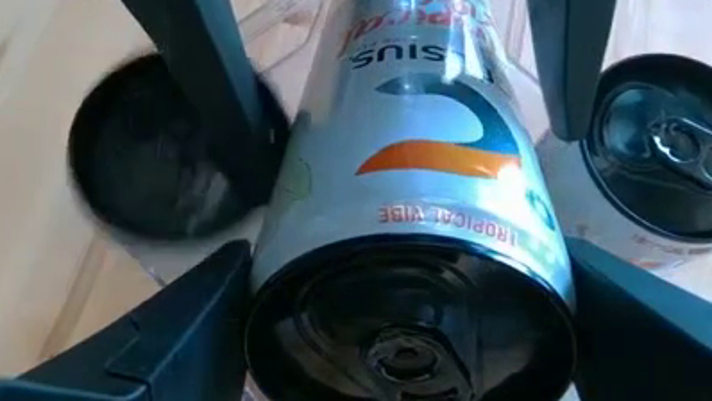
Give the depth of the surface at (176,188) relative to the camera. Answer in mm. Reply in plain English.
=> From the viewpoint of this photo, the surface at (176,188) is 147mm away.
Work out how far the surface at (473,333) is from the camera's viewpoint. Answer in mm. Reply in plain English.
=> From the viewpoint of this photo, the surface at (473,333) is 91mm away.
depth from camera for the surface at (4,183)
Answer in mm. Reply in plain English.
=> The camera is separated from the surface at (4,183) by 302mm.
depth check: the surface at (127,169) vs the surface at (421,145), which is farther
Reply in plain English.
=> As for the surface at (127,169) and the surface at (421,145), the farther away is the surface at (127,169).
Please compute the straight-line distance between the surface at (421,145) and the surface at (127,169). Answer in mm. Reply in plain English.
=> The surface at (421,145) and the surface at (127,169) are 87mm apart.
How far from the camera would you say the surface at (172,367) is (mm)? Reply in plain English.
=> The depth of the surface at (172,367) is 68mm.
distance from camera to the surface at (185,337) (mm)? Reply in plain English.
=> The estimated depth of the surface at (185,337) from the camera is 71mm.
